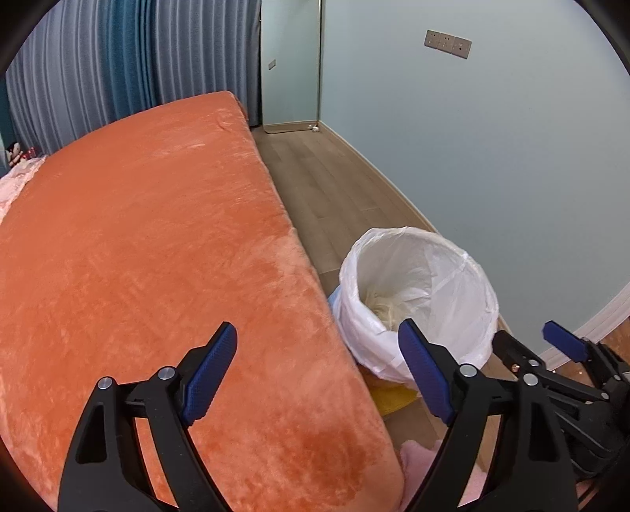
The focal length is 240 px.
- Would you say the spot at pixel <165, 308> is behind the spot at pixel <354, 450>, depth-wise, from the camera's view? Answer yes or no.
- yes
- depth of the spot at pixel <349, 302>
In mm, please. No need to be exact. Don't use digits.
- two hundred eighty-three millimetres
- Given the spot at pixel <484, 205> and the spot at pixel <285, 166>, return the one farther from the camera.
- the spot at pixel <285, 166>
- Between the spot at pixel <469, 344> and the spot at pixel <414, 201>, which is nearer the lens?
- the spot at pixel <469, 344>
